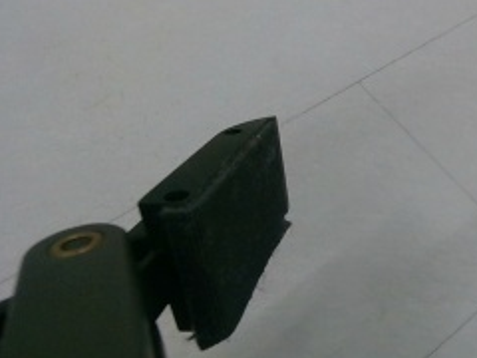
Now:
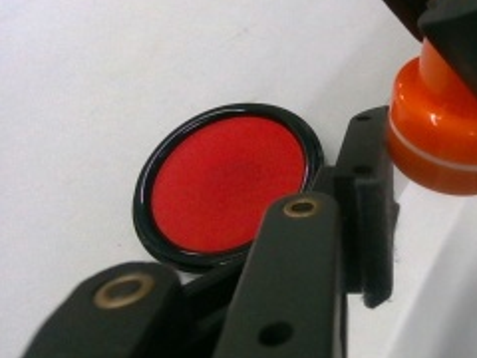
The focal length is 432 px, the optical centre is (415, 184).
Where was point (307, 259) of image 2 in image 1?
on the gripper
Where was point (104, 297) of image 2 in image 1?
on the gripper
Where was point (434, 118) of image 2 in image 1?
moved
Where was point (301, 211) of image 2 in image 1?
on the gripper
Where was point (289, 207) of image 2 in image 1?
on the gripper
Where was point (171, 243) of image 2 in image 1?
out of view
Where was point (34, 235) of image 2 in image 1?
out of view
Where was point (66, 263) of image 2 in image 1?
out of view
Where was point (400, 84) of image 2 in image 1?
moved
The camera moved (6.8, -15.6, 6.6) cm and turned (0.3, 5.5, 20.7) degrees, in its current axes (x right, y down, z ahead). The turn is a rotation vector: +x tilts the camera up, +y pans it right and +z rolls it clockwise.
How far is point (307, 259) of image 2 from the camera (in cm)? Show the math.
In image 1: it moves with the camera, so can't triangulate
Estimated depth ≈ 5.8 cm
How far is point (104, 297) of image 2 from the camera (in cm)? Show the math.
In image 1: it moves with the camera, so can't triangulate
Estimated depth ≈ 5.3 cm
